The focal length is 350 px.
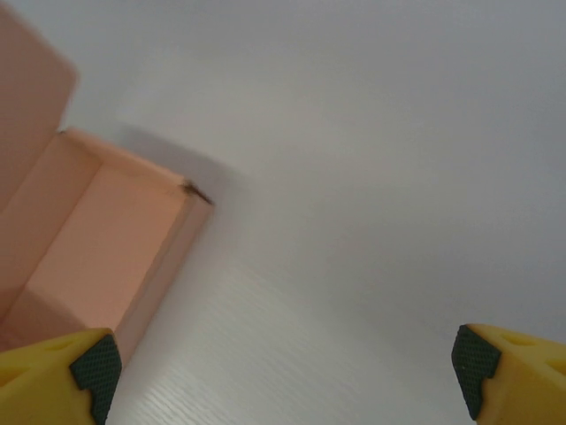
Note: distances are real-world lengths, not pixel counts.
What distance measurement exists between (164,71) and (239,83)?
69 mm

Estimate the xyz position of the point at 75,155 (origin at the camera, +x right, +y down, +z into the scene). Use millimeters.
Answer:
(-148, -40, 242)

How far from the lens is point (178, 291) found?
0.743 ft

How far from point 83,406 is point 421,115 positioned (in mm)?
236

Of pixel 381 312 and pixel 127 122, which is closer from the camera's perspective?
pixel 381 312

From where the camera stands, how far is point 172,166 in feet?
0.842

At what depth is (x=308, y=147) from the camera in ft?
0.792

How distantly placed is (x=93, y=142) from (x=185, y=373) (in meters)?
0.157

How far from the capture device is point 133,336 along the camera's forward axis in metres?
0.210

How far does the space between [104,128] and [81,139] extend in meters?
0.060

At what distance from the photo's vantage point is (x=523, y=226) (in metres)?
0.201

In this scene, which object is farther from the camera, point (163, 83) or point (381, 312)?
point (163, 83)

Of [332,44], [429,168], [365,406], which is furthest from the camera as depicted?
[332,44]

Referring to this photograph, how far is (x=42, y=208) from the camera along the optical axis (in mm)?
235

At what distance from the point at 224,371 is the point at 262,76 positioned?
0.210m

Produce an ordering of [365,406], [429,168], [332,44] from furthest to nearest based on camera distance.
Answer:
[332,44] → [429,168] → [365,406]

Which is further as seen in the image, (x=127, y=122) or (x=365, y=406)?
(x=127, y=122)

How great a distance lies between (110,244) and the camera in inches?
9.66

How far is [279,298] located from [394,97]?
0.158 meters

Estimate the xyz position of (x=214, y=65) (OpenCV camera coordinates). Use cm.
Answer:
(-5.7, -11.8, 27.9)

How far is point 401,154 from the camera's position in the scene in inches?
8.97

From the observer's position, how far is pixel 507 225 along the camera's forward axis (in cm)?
20.3

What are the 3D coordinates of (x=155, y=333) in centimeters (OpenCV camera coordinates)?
(-8.3, 7.8, 22.1)
